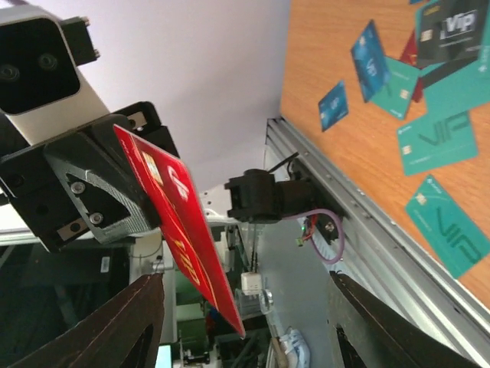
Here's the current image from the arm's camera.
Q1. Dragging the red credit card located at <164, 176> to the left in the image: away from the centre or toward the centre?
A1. away from the centre

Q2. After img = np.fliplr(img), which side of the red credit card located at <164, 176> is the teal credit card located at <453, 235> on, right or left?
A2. left

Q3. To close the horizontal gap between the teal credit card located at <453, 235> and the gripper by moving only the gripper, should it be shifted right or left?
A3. right

